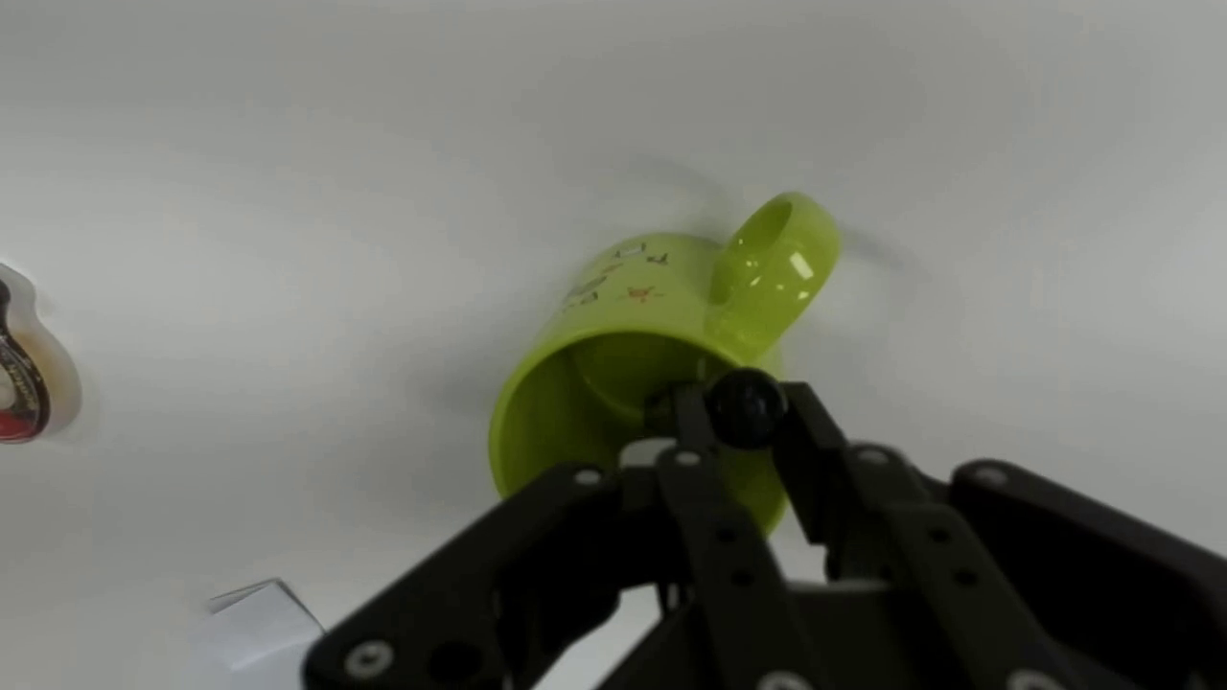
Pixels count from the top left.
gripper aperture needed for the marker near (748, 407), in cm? 1.7cm
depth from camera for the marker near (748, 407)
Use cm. 15.9cm
